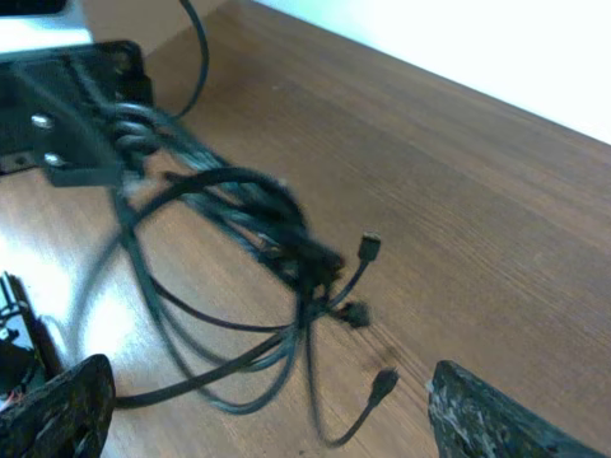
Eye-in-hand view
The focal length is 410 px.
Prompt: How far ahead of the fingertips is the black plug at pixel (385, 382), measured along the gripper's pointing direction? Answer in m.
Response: Approximately 0.264 m.

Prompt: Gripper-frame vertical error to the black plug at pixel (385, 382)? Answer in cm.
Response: Move the gripper 26.4 cm down.

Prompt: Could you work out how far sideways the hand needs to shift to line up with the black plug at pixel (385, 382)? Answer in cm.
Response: That's 11.7 cm right.

